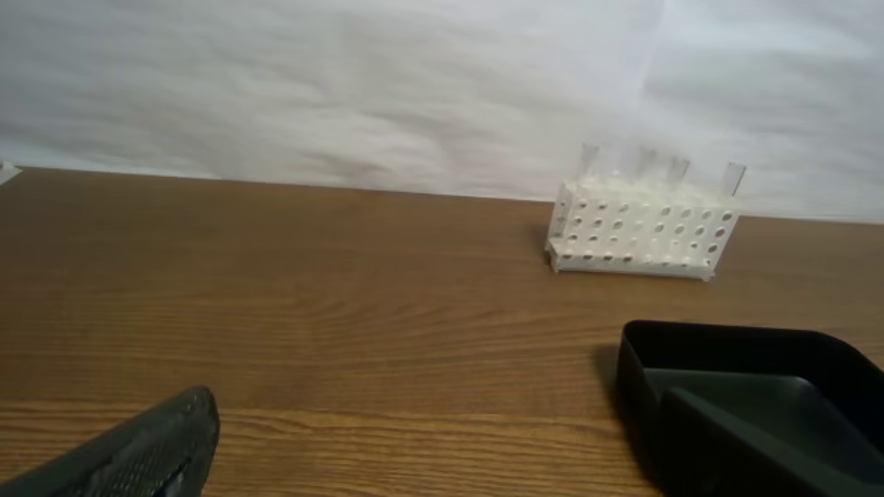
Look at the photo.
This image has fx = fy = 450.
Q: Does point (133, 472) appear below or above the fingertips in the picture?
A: below
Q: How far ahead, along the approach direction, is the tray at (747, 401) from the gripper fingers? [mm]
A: 188
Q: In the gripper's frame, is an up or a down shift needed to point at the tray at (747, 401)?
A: down
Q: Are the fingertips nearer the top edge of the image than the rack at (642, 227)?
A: no
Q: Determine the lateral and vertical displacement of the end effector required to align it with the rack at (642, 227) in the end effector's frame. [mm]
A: 201 right, then 104 down
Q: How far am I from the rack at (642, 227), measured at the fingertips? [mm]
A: 415
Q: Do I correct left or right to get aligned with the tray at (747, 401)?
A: right
